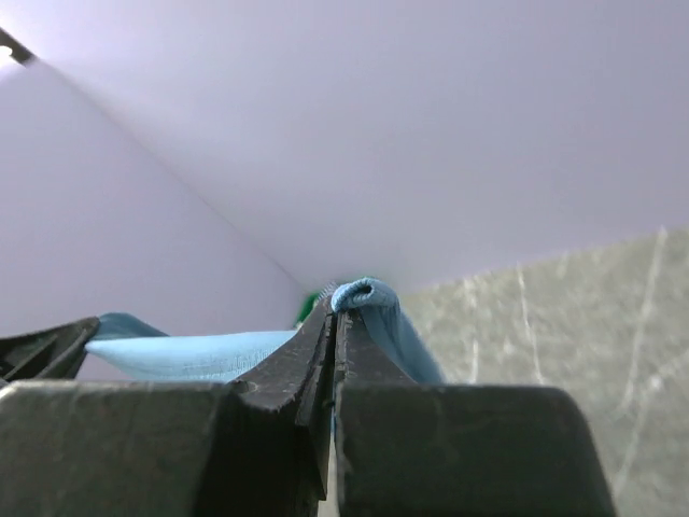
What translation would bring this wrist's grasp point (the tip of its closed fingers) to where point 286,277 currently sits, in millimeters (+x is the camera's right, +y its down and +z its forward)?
(-177, 38, 1016)

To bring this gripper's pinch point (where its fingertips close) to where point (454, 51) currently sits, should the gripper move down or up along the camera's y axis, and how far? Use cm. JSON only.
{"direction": "up", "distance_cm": 30.2}

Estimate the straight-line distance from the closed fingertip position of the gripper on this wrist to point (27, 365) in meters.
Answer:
0.35

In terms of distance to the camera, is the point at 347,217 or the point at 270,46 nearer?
the point at 270,46

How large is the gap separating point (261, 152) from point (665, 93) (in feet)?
2.18

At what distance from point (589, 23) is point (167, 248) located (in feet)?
2.84

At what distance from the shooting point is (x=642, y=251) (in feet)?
2.21

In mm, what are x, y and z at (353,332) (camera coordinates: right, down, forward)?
(0, 19, 109)

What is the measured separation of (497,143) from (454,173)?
9.3cm

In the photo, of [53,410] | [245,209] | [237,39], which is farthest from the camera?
[245,209]

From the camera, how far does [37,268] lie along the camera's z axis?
755mm

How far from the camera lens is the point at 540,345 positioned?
2.235 feet

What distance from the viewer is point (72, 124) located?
0.85m

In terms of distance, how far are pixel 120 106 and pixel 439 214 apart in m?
0.70

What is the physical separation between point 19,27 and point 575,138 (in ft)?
3.33

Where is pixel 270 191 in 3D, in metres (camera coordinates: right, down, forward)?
(-0.180, -0.143, 0.927)

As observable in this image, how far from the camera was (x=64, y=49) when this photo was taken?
0.81 m

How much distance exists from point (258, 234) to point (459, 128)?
23.10 inches

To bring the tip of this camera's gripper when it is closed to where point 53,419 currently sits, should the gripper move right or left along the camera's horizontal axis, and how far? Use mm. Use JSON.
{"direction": "left", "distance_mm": 18}

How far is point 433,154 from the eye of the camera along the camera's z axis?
718mm

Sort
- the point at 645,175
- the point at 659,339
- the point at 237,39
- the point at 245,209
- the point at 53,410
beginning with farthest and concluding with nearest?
1. the point at 245,209
2. the point at 237,39
3. the point at 645,175
4. the point at 659,339
5. the point at 53,410

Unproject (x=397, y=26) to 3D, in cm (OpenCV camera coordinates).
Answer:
(6.1, -31.8, 58.2)

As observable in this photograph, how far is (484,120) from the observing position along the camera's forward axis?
641 mm

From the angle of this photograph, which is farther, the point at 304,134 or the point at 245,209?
the point at 245,209

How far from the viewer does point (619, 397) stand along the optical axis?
1.817ft

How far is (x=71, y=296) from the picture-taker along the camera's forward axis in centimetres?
78.4

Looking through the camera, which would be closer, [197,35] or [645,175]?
[645,175]
